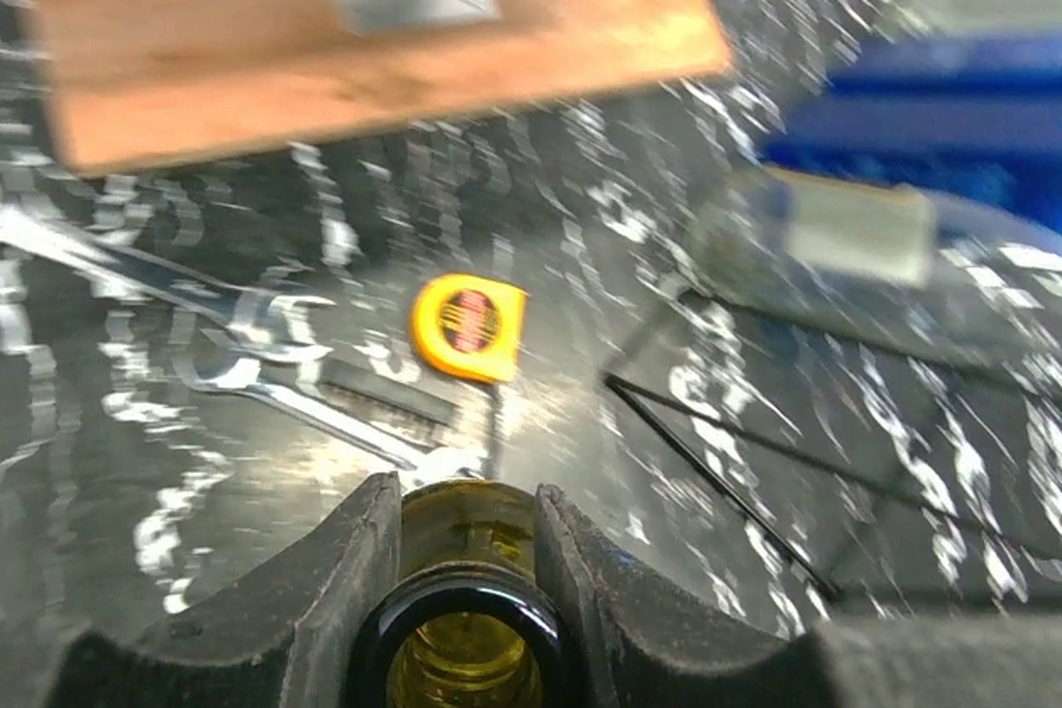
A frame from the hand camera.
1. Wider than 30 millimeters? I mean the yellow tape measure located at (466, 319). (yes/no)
Yes.
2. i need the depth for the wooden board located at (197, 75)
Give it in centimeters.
Approximately 41.9 centimeters.
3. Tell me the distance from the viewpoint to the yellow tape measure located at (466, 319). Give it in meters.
Approximately 0.418 meters.
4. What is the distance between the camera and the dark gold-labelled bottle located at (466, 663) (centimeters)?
Approximately 11.3 centimeters.
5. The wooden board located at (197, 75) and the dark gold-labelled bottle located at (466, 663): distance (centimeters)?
Approximately 41.4 centimeters.
